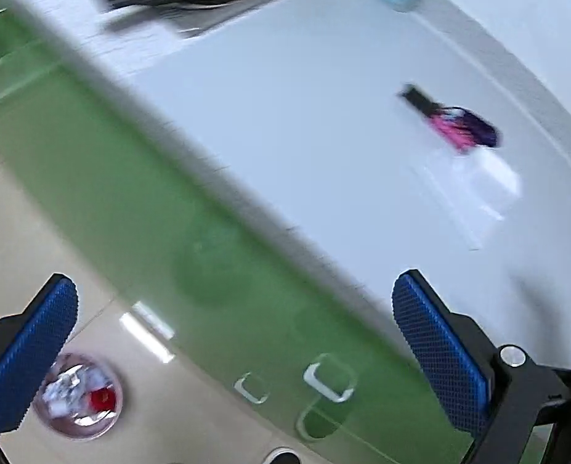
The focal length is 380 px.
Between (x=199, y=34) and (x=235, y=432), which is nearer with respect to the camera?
(x=199, y=34)

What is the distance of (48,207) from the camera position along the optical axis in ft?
2.89

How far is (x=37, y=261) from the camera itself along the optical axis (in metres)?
0.91

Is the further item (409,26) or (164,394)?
(164,394)

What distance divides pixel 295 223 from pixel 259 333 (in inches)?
10.77

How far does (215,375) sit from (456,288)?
75.3 centimetres

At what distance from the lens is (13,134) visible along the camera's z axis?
0.66 meters

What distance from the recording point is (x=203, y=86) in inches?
12.08

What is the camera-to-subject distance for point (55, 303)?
0.09m

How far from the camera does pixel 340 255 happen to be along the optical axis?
28.6 centimetres

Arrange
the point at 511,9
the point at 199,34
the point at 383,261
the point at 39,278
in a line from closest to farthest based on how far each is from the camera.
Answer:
the point at 383,261, the point at 199,34, the point at 511,9, the point at 39,278

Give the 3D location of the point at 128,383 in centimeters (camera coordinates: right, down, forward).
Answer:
(-39.6, 41.8, 88.9)

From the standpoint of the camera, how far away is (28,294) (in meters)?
0.86

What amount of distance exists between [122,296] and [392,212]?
2.856 feet

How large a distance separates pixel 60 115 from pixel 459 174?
49.9 centimetres

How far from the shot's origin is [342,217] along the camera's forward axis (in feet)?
0.99

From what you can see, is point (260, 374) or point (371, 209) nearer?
point (371, 209)

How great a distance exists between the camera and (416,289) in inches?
4.02

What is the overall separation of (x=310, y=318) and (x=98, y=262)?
2.294ft

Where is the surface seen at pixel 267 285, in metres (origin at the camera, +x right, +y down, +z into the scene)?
(-0.018, 0.055, 0.387)

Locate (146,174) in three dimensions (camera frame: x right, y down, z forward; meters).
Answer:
(-0.143, -0.058, 0.370)

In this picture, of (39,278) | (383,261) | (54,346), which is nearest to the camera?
(54,346)

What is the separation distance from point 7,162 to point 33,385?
3.881ft
